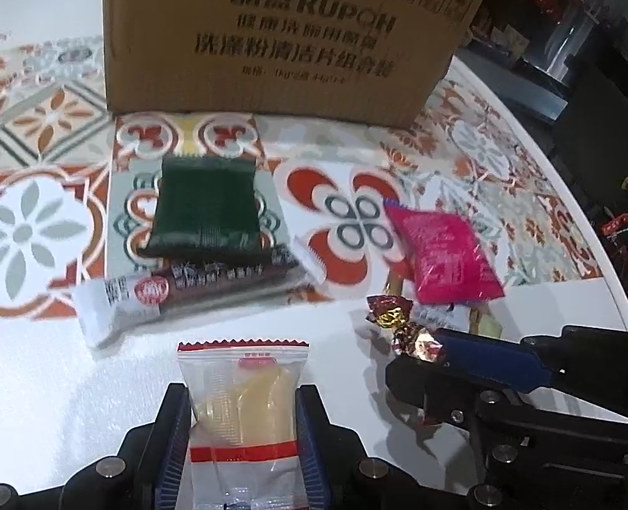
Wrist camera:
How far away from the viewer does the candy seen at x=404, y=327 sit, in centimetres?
16

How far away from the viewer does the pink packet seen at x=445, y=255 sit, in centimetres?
20

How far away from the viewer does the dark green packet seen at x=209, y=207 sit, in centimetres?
17

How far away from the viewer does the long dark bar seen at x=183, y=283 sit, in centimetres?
15

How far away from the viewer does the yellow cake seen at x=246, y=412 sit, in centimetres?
11

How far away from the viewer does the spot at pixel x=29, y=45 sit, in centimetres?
25

